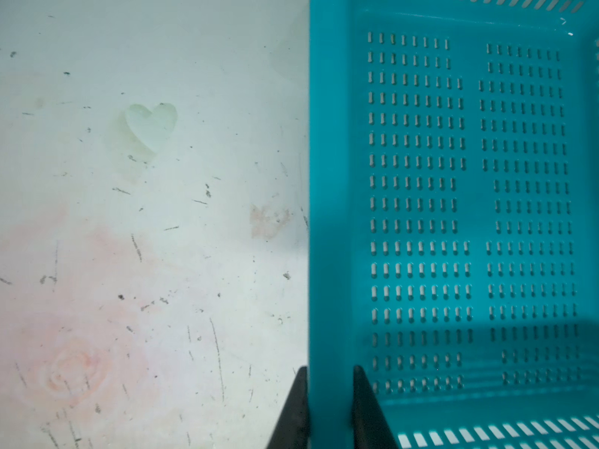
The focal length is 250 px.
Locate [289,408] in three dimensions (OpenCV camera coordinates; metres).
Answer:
(-0.002, 0.045, 0.066)

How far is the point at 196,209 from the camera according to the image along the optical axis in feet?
0.594

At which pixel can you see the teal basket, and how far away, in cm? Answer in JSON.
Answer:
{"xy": [467, 195], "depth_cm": 17.5}

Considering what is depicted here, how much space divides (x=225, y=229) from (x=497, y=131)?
0.213m

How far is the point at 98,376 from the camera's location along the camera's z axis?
171 millimetres

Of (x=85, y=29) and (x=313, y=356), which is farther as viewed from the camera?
(x=85, y=29)

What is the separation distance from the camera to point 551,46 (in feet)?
0.613

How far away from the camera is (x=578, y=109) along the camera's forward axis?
0.181m

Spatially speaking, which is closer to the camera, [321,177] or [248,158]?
[321,177]

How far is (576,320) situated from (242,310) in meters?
0.249

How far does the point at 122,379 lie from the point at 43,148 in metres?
0.149

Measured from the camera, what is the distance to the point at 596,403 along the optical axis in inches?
6.13

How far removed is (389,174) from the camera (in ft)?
0.576

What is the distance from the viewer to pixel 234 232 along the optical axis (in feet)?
0.589

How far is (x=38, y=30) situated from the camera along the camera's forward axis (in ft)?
0.636

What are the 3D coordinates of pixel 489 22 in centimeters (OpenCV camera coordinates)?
(14.9, -14.8, 18.8)

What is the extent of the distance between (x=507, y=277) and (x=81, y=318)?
0.291 meters

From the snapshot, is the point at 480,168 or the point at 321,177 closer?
the point at 321,177
